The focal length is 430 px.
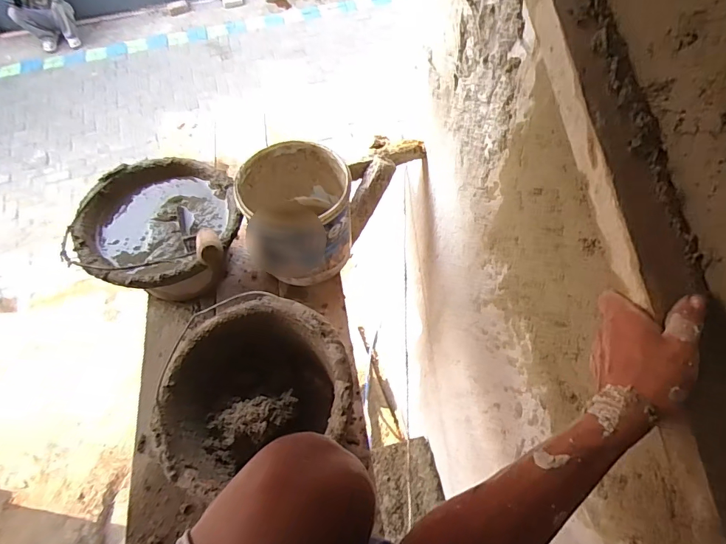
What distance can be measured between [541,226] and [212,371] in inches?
20.09

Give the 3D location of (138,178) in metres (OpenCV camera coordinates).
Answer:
(-0.385, -0.160, 0.745)

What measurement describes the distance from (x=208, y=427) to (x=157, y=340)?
0.248 meters

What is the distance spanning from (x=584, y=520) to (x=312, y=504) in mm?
557

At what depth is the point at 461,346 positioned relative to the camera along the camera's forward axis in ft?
3.647

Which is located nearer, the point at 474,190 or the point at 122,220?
the point at 122,220

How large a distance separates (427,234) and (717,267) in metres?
0.875

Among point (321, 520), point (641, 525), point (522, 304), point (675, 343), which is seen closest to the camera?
point (321, 520)

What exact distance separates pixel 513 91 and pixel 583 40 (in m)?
0.237

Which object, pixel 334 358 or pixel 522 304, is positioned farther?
pixel 522 304

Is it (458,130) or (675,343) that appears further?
(458,130)

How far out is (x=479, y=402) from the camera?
3.473ft

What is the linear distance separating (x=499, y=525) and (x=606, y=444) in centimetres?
10.5

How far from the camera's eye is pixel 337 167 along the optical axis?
74.2 cm

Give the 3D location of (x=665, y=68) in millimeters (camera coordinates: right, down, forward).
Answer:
(261, -175, 374)

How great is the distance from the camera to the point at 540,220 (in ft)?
2.030

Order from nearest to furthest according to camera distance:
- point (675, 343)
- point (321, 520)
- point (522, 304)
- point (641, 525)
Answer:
point (321, 520) < point (675, 343) < point (641, 525) < point (522, 304)

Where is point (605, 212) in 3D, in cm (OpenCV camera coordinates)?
(22.3, -5.5, 40.0)

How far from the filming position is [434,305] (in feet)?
4.267

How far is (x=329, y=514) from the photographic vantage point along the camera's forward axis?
0.294 m

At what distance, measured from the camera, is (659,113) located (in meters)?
0.391

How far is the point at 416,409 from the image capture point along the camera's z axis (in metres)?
1.789

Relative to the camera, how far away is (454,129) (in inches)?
34.08
